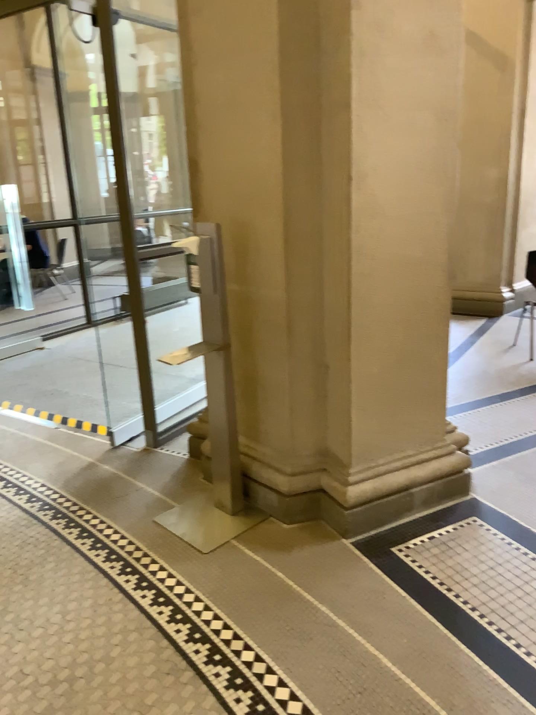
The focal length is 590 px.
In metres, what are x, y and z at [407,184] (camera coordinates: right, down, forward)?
(0.56, -0.69, 2.38)

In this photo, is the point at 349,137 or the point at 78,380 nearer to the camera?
the point at 349,137

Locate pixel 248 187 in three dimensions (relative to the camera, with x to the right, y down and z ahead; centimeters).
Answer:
(-9, -71, 251)

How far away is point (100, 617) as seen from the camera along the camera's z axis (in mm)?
2160

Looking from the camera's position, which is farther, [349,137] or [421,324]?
[421,324]

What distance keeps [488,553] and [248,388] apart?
126 centimetres

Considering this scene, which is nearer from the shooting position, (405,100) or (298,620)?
(298,620)

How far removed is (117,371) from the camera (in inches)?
190

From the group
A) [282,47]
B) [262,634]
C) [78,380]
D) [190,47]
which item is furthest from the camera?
[78,380]

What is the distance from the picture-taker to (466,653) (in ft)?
6.34

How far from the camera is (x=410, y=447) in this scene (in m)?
2.74

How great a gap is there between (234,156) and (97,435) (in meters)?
2.08

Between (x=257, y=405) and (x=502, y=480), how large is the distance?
1316 millimetres

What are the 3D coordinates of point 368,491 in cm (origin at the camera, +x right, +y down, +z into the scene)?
(44, 60, 260)

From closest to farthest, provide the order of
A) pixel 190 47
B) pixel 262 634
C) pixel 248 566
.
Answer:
pixel 262 634
pixel 248 566
pixel 190 47

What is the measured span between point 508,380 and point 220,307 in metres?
2.65

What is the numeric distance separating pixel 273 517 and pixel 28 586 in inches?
41.7

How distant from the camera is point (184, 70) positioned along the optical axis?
105 inches

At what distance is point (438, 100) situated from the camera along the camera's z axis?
7.68 ft

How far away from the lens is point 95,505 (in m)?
2.91

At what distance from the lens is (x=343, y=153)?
2.27m

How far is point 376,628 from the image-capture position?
2.05 m

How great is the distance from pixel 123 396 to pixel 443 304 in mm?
2611
